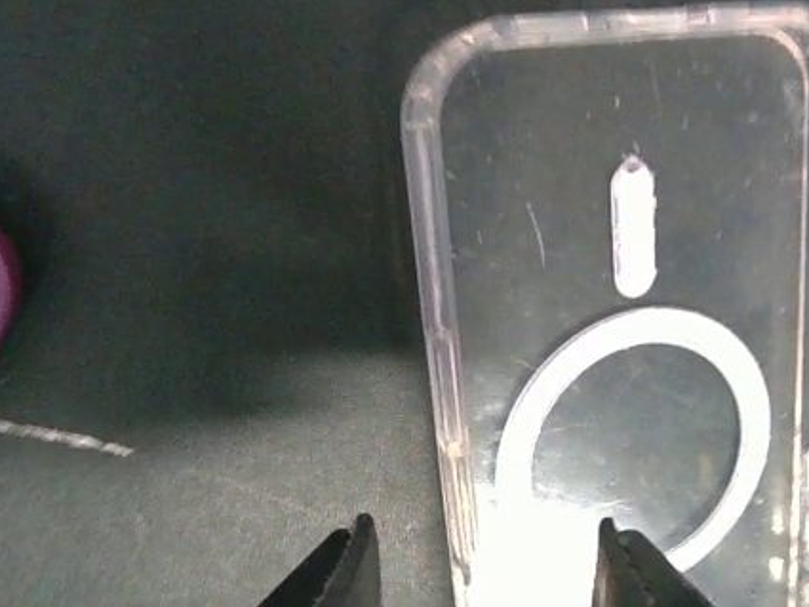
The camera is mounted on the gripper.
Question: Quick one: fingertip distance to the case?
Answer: The case sits 0.056 meters from the gripper's fingertips.

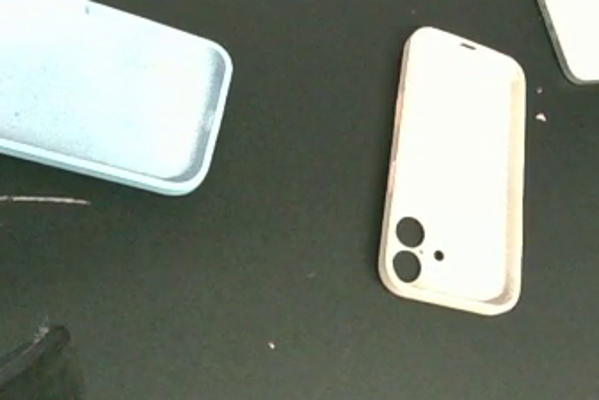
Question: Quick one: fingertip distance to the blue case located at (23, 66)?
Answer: The blue case located at (23, 66) sits 0.261 meters from the gripper's fingertips.

